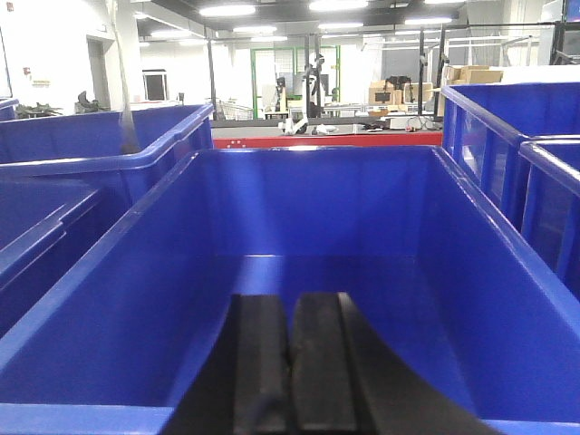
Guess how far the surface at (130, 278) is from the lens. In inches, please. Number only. 15.9
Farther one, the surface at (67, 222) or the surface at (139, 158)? surface at (139, 158)
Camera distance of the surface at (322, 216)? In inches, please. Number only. 25.9
